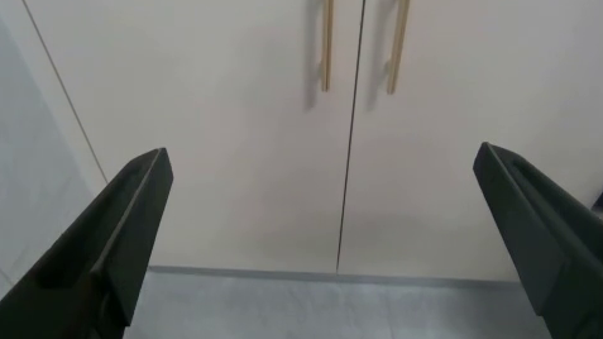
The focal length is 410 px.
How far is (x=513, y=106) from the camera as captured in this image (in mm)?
580

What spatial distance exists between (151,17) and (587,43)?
535mm

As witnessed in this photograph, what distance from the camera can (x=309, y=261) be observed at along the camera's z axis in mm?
852

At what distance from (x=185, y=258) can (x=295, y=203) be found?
11.74 inches

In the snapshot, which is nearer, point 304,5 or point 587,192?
point 304,5

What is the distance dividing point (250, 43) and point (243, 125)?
0.134m

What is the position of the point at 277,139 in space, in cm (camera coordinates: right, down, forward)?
(-3.7, -4.5, 63.0)

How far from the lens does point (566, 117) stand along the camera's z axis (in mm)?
591

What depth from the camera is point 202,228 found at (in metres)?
0.786

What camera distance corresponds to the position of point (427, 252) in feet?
2.634

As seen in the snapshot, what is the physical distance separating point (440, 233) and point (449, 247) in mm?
49

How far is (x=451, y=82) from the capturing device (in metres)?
0.554

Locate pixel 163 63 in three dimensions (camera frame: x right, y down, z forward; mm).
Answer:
(-183, -140, 544)

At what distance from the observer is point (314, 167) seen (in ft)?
2.186

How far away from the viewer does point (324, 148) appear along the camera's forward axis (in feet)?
2.095

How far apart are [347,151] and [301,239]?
0.240m

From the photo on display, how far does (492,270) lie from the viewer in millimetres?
843

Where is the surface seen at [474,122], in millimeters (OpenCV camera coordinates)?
(250, -68, 598)

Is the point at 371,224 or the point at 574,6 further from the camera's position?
the point at 371,224

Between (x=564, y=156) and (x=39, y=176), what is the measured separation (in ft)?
2.598
